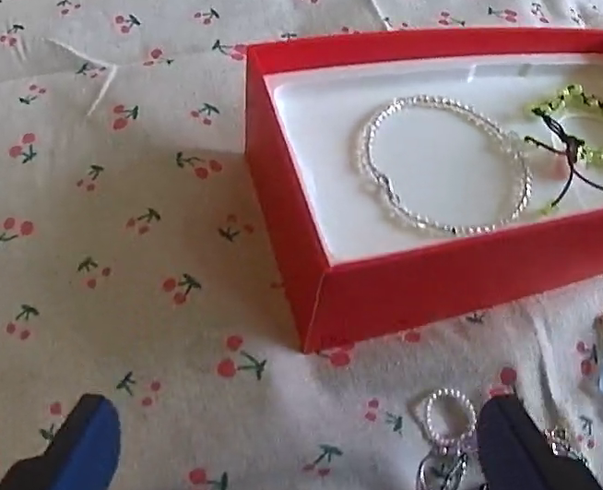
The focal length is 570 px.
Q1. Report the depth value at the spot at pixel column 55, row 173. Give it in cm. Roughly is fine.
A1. 21 cm

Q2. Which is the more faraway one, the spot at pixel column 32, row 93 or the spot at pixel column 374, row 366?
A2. The spot at pixel column 32, row 93

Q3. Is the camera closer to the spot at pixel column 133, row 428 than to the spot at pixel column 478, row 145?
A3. Yep

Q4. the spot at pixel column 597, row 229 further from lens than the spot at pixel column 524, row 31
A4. Nope

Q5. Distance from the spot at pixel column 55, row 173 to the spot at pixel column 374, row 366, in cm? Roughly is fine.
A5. 14 cm

